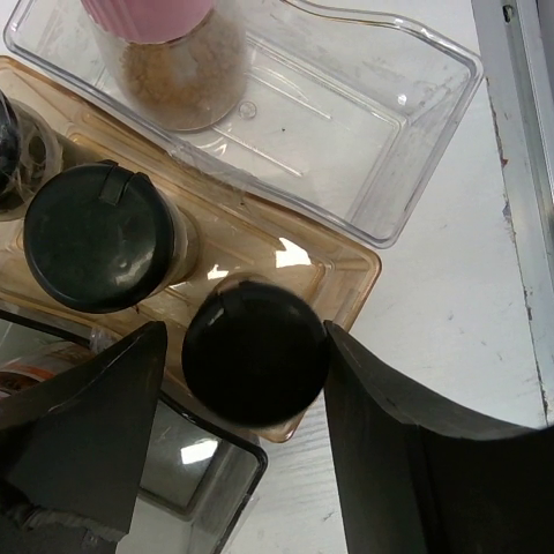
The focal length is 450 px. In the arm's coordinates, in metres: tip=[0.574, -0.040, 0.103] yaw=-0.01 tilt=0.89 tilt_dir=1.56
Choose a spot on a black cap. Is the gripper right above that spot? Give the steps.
Black cap: pixel (97, 222)
Spot straight below the gripper: (242, 334)
Error right in the image ≈ -0.038 m
Error up in the image ≈ 0.033 m
Image right, in the arm's axes = (cos(yaw), sin(yaw)) = (cos(-0.01), sin(-0.01)) = (1.000, -0.010)
Image up, in the arm's axes = (-sin(yaw), cos(yaw)) = (0.010, 1.000)
Move = error right · image right + error up · image up = -0.038 · (1.000, -0.010) + 0.033 · (0.010, 1.000) = (-0.038, 0.033) m
New position = tip + move = (0.574, -0.040) + (-0.038, 0.033) = (0.536, -0.007) m
Length of the move = √((-0.038)² + 0.033²) = 0.050 m
Lined up (within 0.02 m)? 0.050 ≥ 0.02, so no
